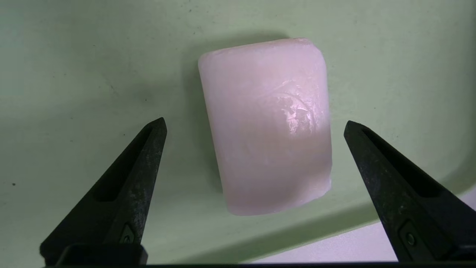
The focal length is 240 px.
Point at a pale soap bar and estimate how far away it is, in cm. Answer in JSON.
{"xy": [265, 80], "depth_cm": 11.1}
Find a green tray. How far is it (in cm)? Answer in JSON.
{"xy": [99, 56], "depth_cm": 12.3}
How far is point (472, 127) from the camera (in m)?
0.161
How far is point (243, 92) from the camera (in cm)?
11.1
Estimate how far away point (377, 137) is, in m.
0.103
